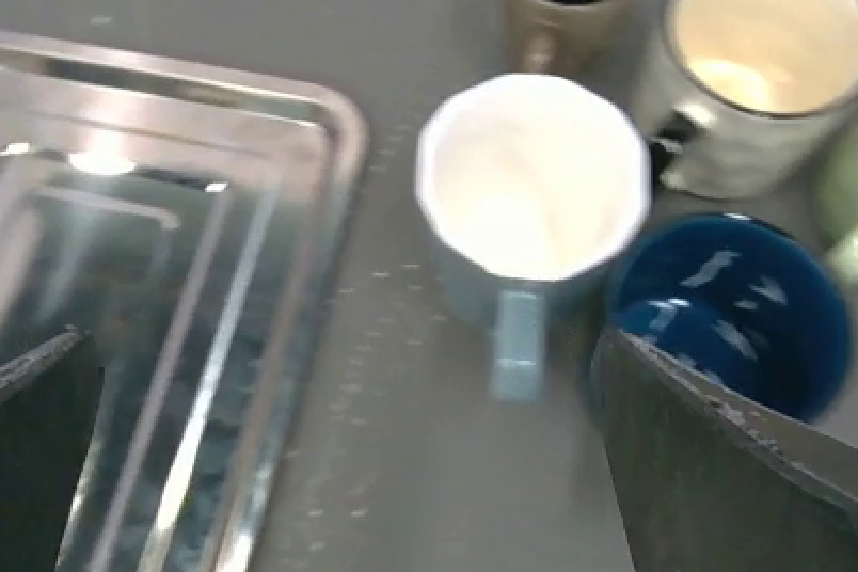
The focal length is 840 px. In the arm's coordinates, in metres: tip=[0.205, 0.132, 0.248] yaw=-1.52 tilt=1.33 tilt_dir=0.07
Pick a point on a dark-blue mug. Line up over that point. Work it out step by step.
Dark-blue mug: pixel (731, 316)
Where the gripper would land: (393, 525)
Offset right in the image ≈ 0.151 m
Offset up in the image ≈ 0.083 m
Image right, in the arm's axes = (cos(yaw), sin(yaw)) = (cos(-1.52), sin(-1.52)) = (0.051, -0.999)
Image up, in the arm's axes = (-sin(yaw), cos(yaw)) = (0.999, 0.051)
Move = offset right × image right + offset up × image up = 0.151 × (0.051, -0.999) + 0.083 × (0.999, 0.051) = (0.091, -0.147) m
Goal = tip + move = (0.205, 0.132) + (0.091, -0.147) = (0.296, -0.015) m
Distance to move = √(0.091² + (-0.147)²) = 0.173 m
Lined up before moving (within 0.02 m)? 0.173 ≥ 0.02, so no
